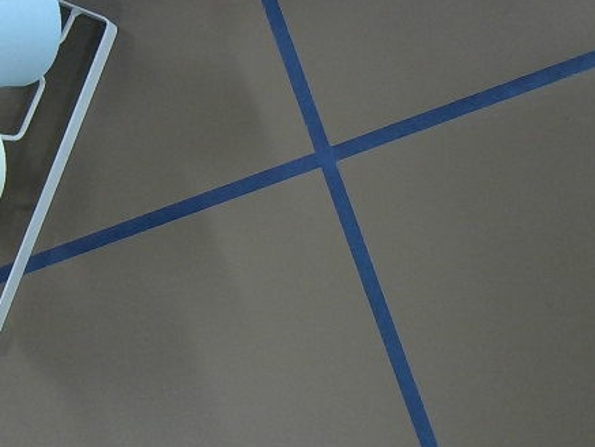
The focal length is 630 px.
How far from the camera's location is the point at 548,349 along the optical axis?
386 mm

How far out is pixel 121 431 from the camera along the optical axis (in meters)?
0.412

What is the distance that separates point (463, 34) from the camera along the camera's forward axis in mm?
387

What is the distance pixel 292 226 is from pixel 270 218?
1.5 centimetres

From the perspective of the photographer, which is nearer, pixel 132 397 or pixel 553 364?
pixel 553 364

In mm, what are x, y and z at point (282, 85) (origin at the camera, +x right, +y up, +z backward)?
(-9, 88, -398)

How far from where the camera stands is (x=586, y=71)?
38.1 centimetres

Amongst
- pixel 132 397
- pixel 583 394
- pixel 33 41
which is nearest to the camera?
pixel 33 41

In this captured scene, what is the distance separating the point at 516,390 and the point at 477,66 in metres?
0.200

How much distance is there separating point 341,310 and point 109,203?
0.163 m

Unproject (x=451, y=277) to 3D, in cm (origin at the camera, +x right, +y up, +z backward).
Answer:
(9.5, -3.3, -39.1)

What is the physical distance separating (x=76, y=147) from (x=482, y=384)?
296 millimetres

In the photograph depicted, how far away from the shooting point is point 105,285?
0.411 m

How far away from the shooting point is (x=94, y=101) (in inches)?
16.13

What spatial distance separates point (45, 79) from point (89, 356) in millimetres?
181

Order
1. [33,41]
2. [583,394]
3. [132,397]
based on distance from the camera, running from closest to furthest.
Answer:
1. [33,41]
2. [583,394]
3. [132,397]

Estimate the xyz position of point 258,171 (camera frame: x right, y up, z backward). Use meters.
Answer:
(-0.025, 0.033, -0.401)

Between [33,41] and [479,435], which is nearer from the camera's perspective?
[33,41]

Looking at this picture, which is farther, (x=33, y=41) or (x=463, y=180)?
(x=463, y=180)

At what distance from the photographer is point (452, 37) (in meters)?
0.388

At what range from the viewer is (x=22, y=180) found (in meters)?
0.414

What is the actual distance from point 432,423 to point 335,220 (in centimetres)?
13.8

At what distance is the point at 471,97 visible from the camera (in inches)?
15.26
